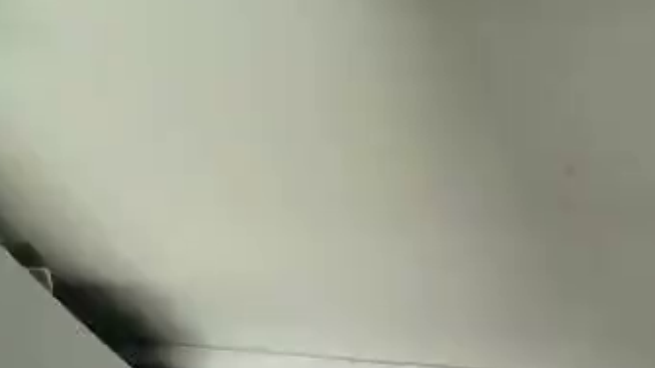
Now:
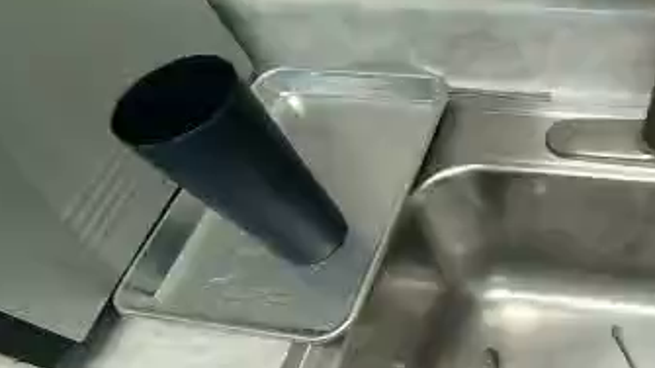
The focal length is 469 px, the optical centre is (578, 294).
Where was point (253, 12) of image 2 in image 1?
out of view
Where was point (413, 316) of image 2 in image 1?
out of view
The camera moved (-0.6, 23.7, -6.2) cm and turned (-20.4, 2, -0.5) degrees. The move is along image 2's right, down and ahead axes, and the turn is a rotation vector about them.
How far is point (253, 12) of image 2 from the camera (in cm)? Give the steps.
Same point in image 1: out of view, so can't triangulate
Estimated depth ≈ 51.9 cm
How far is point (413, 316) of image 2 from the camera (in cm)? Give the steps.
Same point in image 1: out of view, so can't triangulate
Estimated depth ≈ 53.9 cm
